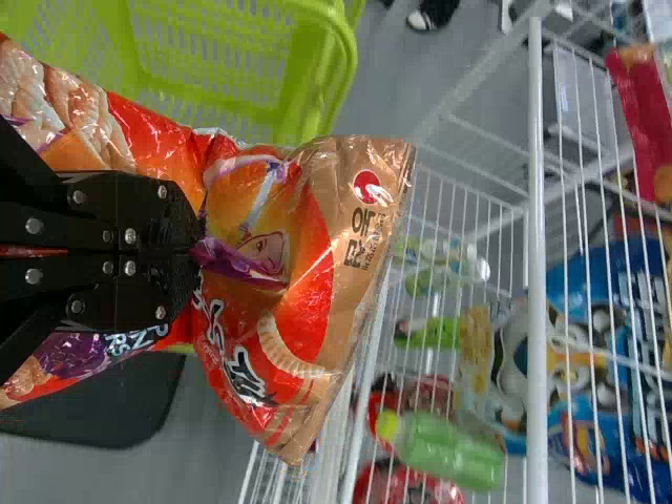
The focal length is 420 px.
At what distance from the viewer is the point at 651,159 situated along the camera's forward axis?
413mm

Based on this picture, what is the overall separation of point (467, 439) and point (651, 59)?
463 mm

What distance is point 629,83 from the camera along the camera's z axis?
44.3cm

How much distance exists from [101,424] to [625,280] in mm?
810

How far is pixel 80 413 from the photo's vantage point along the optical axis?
0.70 metres

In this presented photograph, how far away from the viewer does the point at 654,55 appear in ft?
1.41

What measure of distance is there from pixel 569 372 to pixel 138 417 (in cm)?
69.4

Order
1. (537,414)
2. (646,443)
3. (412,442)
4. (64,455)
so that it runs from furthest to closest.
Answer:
(64,455), (412,442), (646,443), (537,414)

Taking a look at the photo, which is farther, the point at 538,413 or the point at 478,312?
the point at 478,312

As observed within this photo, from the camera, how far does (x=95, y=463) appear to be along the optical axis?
70.0 cm

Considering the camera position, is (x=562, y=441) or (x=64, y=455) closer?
(x=562, y=441)

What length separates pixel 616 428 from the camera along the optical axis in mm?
381

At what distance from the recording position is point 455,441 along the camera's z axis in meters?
0.48

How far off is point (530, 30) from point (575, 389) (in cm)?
37.9

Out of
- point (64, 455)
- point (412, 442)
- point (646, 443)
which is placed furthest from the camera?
point (64, 455)

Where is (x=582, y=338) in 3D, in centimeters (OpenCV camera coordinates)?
(26.5, 9.8, 45.0)

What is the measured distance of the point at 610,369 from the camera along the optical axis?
41.3 centimetres

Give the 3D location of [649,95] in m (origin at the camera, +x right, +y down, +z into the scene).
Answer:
(0.319, -0.160, 0.423)

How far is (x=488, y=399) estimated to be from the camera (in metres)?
0.50

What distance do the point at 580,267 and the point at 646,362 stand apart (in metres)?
0.13

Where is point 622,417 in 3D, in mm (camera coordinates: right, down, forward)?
(263, 157, 383)

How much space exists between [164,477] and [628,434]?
0.72 meters

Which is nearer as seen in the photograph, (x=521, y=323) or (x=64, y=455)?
(x=521, y=323)
